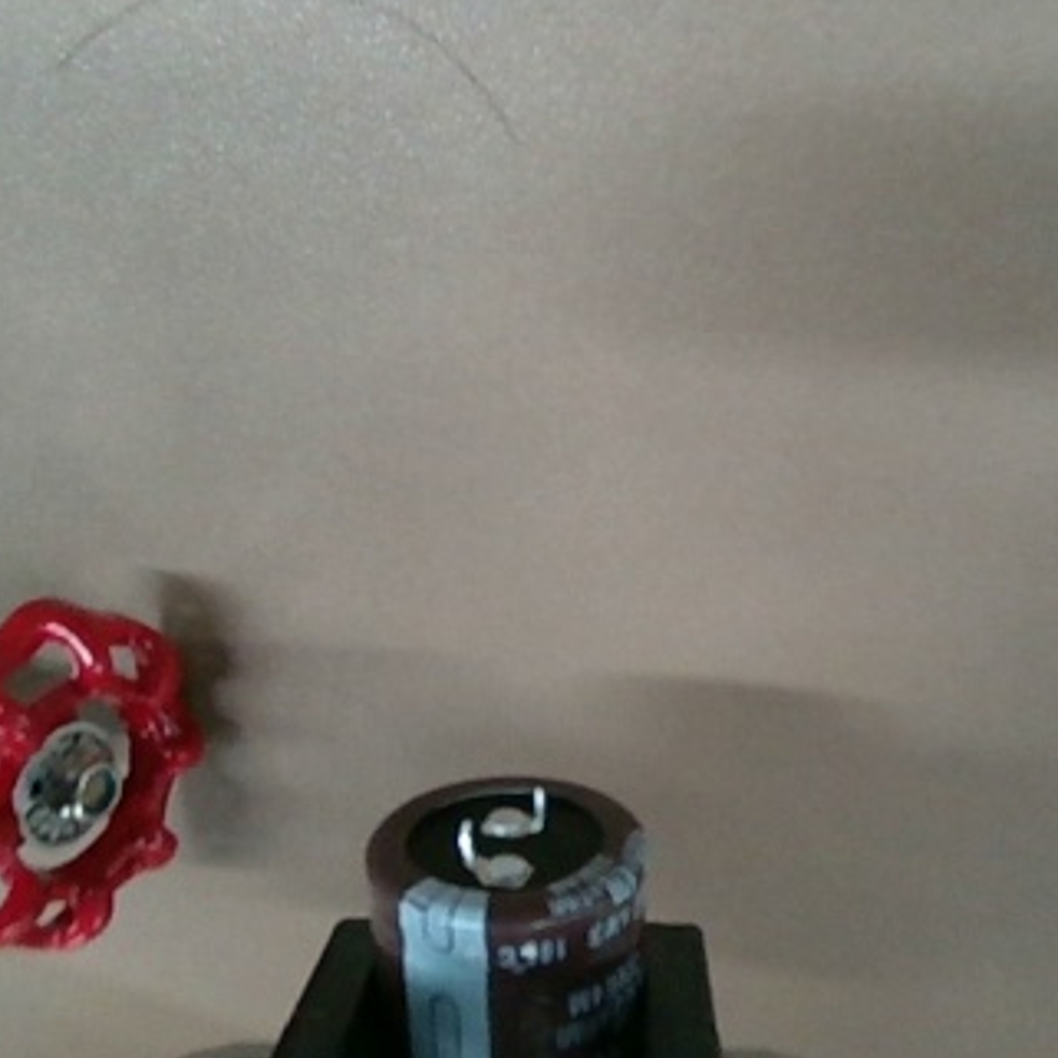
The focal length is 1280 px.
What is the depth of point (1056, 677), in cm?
18.2
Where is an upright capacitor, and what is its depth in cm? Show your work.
Position in the image: (512, 1023)
Edge pixels: (405, 1026), (639, 1023)
Size in the image = √((639 - 405)² + (1026 - 1023)²) = 234 px
True size ≈ 2.5 cm
Depth = focal length × true size / size in the image = 1280 × 2.5 / 234 = 13.7 cm
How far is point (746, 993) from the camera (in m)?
0.21
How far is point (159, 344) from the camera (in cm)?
18.6
